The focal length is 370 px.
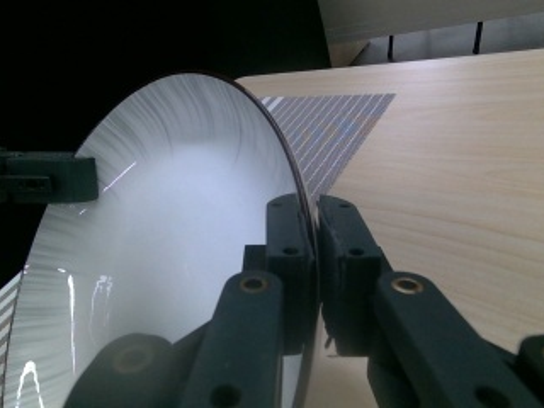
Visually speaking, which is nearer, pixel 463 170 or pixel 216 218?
pixel 216 218

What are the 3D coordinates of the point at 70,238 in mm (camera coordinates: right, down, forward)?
(-106, 18, 195)

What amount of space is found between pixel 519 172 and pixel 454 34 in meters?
1.919

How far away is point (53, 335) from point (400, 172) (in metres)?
0.256

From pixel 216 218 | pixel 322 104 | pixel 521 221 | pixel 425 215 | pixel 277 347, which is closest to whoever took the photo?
pixel 277 347

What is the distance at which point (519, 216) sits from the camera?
0.737 feet

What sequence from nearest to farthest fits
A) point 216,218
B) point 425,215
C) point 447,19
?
point 216,218 < point 425,215 < point 447,19

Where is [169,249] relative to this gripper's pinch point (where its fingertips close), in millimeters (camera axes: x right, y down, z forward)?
(-61, 16, 71)

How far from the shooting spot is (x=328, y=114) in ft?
1.318

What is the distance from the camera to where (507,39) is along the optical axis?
1581mm

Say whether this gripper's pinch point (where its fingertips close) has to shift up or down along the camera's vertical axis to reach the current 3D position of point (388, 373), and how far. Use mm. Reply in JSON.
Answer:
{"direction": "down", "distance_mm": 26}

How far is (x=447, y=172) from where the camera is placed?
27.4cm

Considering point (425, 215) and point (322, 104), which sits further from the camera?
point (322, 104)

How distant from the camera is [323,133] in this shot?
1.244ft

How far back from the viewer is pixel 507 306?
7.49 inches

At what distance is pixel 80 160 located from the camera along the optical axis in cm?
18.6

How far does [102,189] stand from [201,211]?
0.203 feet

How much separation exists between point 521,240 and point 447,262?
1.67 inches

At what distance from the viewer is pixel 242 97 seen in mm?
145

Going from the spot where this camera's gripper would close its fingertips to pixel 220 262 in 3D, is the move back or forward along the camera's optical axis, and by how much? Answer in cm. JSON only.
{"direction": "forward", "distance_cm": 5.4}

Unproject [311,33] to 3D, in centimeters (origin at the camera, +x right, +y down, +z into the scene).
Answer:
(14.7, -62.7, 134.7)

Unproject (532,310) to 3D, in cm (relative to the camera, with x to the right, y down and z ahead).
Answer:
(13.2, 5.4, 18.4)

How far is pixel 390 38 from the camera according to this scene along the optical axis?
202.5 cm

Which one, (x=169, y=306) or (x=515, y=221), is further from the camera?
(x=515, y=221)

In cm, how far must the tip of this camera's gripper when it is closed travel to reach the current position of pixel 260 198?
4.7

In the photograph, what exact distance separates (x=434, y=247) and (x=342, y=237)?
17.4 cm
